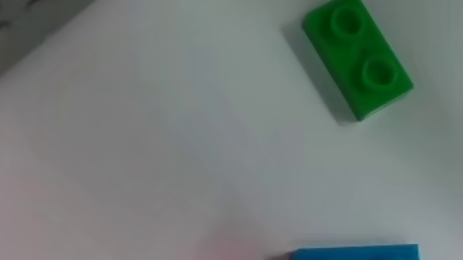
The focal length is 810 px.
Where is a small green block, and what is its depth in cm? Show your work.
Pixel: (363, 66)
Edge pixels: (327, 4), (387, 105)
Apparent size = sqrt((387 - 327)^2 + (105 - 4)^2) = 117 px
Real size ≈ 3.1 cm
Depth = focal length * real size / apparent size = 810 * 3.1 / 117 = 21.5 cm
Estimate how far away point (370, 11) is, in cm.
22.4
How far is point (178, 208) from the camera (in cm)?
20.2
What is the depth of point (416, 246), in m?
0.199
